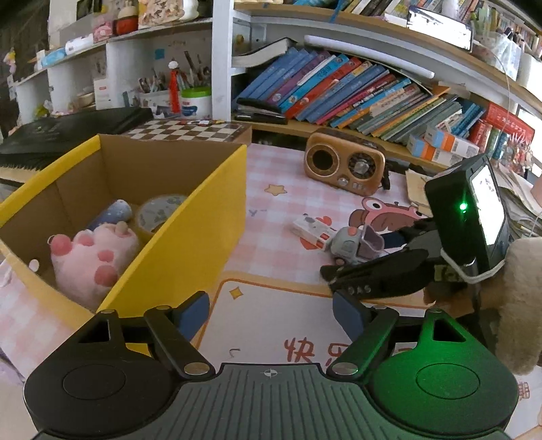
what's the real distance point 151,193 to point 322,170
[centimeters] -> Around 27.2 centimeters
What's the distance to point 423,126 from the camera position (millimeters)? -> Around 499 millimeters
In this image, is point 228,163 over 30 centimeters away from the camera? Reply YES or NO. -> NO
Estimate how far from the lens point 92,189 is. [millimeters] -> Around 284 millimeters
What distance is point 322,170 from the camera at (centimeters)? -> Around 41.2 centimeters
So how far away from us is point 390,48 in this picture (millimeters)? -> Around 458 millimeters
